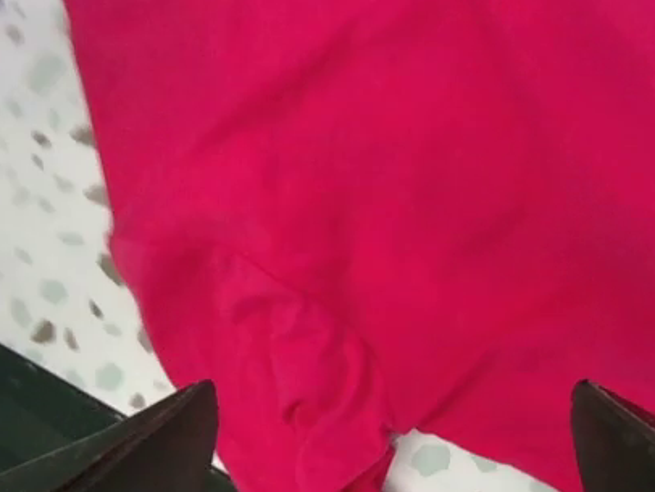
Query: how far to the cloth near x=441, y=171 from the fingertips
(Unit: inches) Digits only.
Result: 5.8
